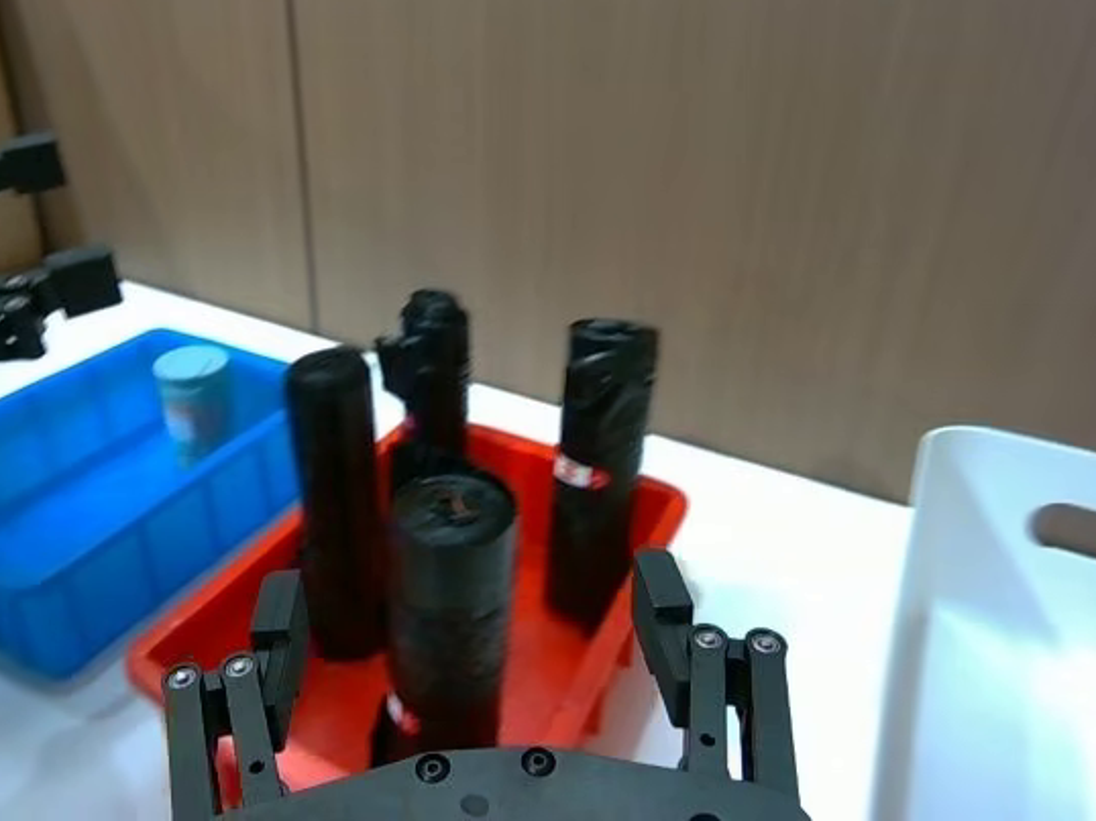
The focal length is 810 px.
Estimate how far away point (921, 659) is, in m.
0.416
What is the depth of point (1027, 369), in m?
0.468
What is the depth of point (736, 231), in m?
0.527
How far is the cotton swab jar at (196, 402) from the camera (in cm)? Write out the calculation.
Physical span ≈ 4.4 cm
Edge pixels: (163, 410), (231, 395)
Span in pixels = √((231 - 163)² + (410 - 395)²) = 70 px
Depth = focal length · physical span / span in pixels = 810 · 4.4 / 70 = 50.9 cm
